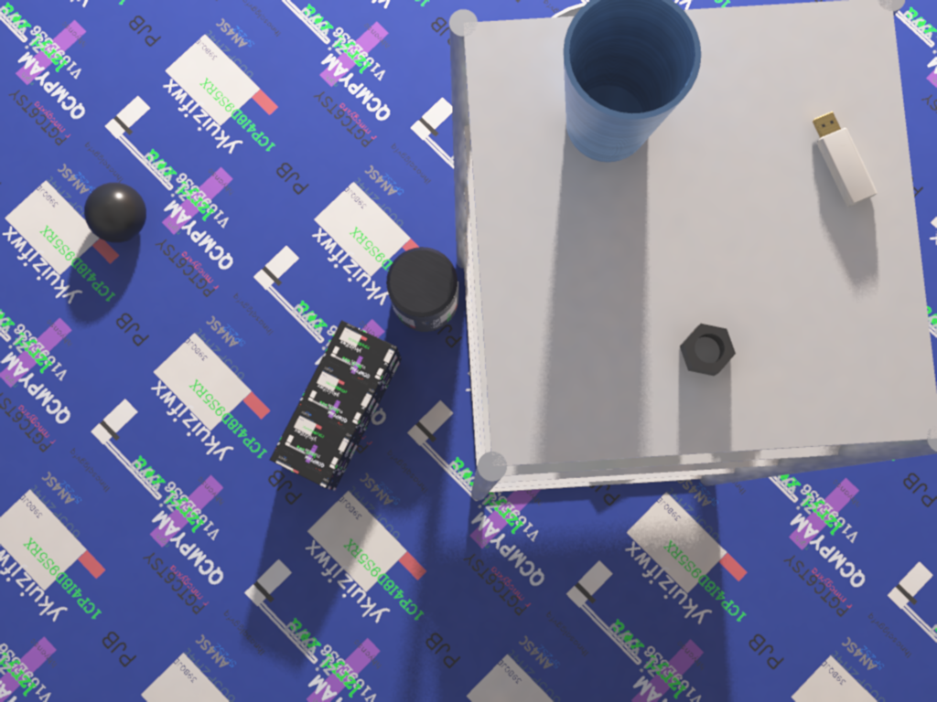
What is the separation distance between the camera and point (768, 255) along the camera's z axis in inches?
27.82

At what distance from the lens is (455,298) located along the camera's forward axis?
130.1 cm

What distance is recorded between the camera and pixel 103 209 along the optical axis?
1.33m

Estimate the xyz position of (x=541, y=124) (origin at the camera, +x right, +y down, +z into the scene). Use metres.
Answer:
(0.042, -0.131, 0.717)

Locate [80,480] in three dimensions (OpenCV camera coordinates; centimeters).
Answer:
(-42.6, 14.2, 135.8)

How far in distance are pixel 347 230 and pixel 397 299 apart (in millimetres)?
161

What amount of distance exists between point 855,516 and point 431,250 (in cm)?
54.9

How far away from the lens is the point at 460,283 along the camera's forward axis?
1389mm

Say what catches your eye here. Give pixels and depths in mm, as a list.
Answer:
- box (337, 406): 1274 mm
- can (423, 289): 1276 mm

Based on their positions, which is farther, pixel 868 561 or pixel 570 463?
pixel 868 561

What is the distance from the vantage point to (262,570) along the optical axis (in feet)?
4.41

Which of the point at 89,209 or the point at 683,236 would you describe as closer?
the point at 683,236

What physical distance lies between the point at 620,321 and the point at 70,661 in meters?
0.89

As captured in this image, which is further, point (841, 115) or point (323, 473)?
point (323, 473)

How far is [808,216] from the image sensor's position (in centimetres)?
71.0

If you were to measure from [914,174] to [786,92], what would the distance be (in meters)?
0.76

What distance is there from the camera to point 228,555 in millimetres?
1347

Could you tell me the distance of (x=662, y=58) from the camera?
65.7 centimetres
